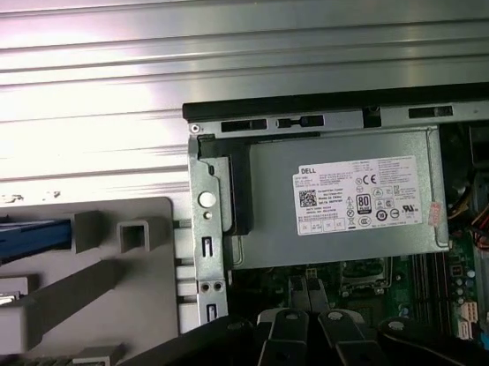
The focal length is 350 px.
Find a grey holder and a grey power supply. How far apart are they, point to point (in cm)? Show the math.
Grey holder: pixel (115, 292), depth ~ 36.0 cm
Grey power supply: pixel (344, 197), depth ~ 21.5 cm
Offset across the image ~ 24.2 cm
Depth offset = 36.0 - 21.5 = 14.5 cm
Straight-line distance = sqrt(offset across the image**2 + depth offset**2) = sqrt(24.2**2 + 14.5**2) = 28.2 cm
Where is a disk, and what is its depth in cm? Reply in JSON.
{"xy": [36, 235], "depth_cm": 28.3}
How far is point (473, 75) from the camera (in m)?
0.384
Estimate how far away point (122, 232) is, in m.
0.325
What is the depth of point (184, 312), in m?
0.365
